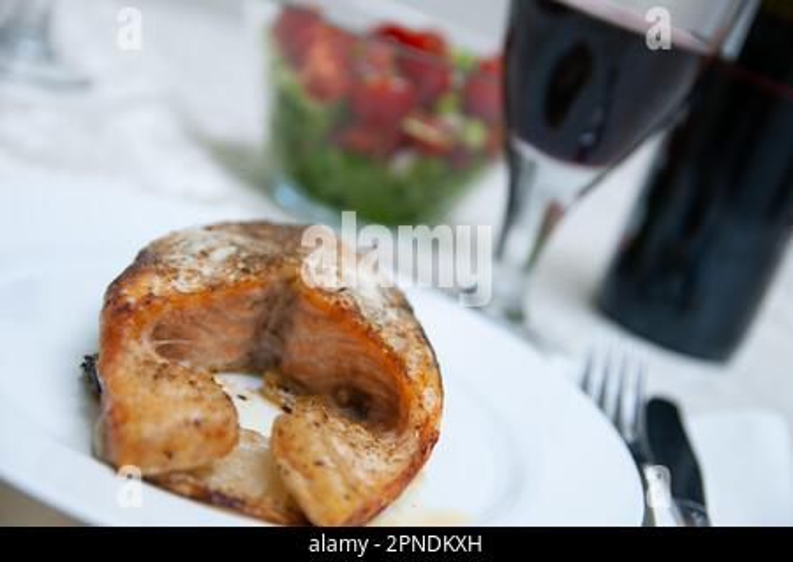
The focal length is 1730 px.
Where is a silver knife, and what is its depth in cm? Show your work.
Position in the image: (675, 460)
Opposite edges: (654, 399), (700, 525)
Size in pixels = √((700 − 654)² + (525 − 399)²) = 134 px
Actual size ≈ 5.1 cm
Distance from the camera = focal length × actual size / size in pixels = 1730 × 5.1 / 134 = 65.8 cm
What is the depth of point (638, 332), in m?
0.883
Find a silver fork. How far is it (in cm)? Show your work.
Position in the image: (631, 427)
Opposite edges: (592, 353), (670, 525)
Size in pixels = √((670 − 592)² + (525 − 353)²) = 189 px
Actual size ≈ 7.8 cm
Distance from the camera = focal length × actual size / size in pixels = 1730 × 7.8 / 189 = 71.4 cm
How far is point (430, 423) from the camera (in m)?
0.561
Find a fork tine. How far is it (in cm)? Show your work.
Position in the image: (621, 397)
Opposite edges: (621, 434), (624, 354)
Size in pixels = √((624 − 621)² + (434 − 354)²) = 80 px
Actual size ≈ 3.2 cm
Distance from the camera = focal length × actual size / size in pixels = 1730 × 3.2 / 80 = 69.2 cm
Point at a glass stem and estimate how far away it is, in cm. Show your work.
Position in the image: (531, 222)
Opposite edges: (503, 317), (548, 157)
Size in pixels = √((548 − 503)² + (317 − 157)²) = 166 px
Actual size ≈ 7.9 cm
Distance from the camera = focal length × actual size / size in pixels = 1730 × 7.9 / 166 = 82.3 cm
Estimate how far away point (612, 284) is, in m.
0.894
